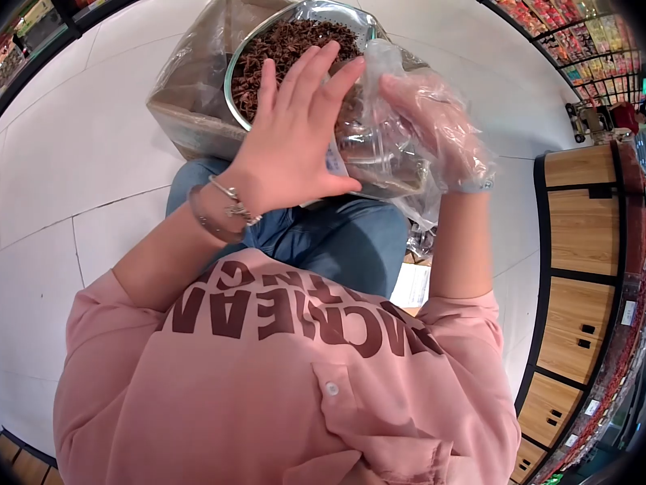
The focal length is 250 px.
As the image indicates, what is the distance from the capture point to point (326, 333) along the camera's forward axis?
0.20 metres

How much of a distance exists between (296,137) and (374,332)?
0.18 meters

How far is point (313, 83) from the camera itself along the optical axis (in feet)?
0.53

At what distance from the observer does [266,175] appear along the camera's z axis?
182 millimetres

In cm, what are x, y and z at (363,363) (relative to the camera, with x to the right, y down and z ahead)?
(3.3, 9.6, 18.0)

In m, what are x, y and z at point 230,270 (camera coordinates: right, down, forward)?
(-0.107, 0.032, 0.274)

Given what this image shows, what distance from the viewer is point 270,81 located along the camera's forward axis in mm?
180

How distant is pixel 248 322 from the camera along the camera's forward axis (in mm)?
181

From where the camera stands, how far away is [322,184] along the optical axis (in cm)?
21.4

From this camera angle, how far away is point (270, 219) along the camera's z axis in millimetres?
535

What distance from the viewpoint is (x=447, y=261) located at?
26.3 cm

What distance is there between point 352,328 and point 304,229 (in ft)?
1.20

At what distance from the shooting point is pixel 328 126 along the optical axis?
176 millimetres

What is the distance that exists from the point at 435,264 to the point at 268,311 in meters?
0.21

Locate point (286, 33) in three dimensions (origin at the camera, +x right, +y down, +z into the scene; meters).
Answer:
(-0.066, -0.400, 0.347)
